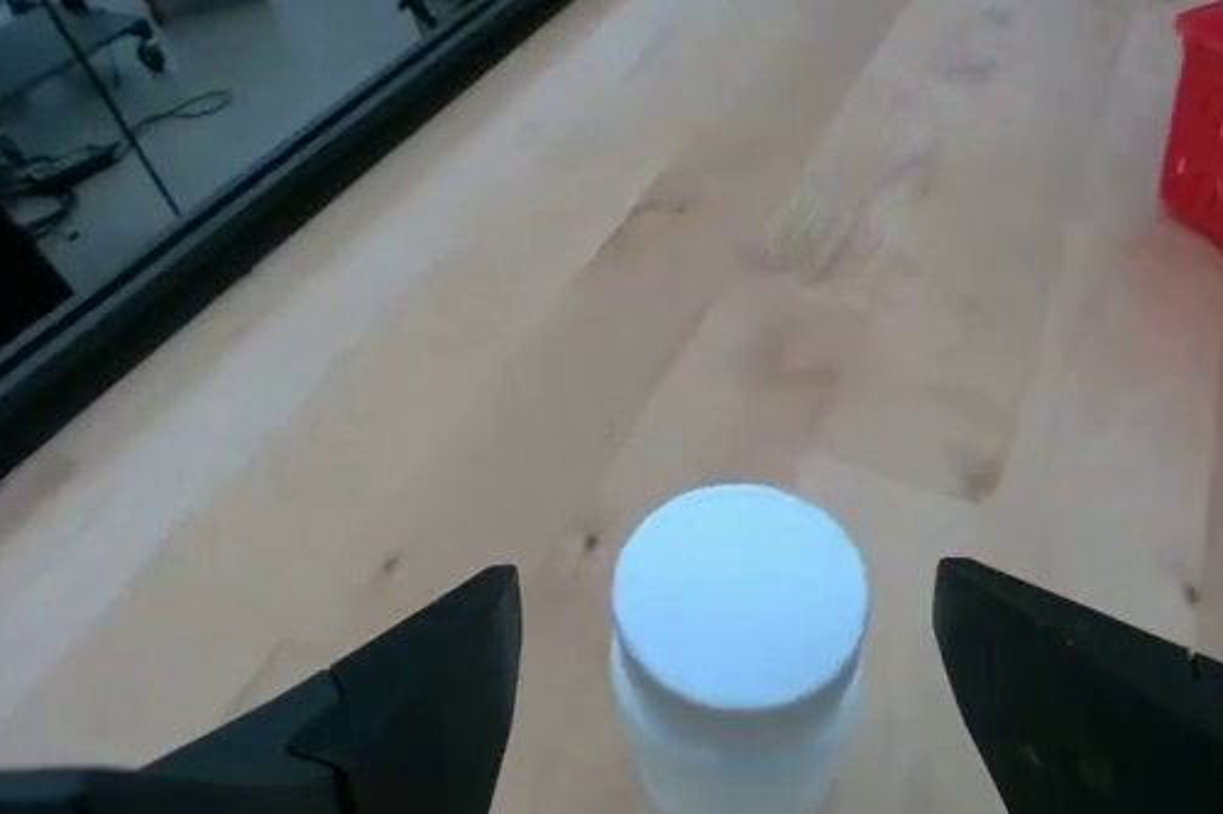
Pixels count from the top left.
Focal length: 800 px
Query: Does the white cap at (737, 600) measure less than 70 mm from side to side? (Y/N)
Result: Y
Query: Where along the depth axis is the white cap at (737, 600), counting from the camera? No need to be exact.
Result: 108 mm
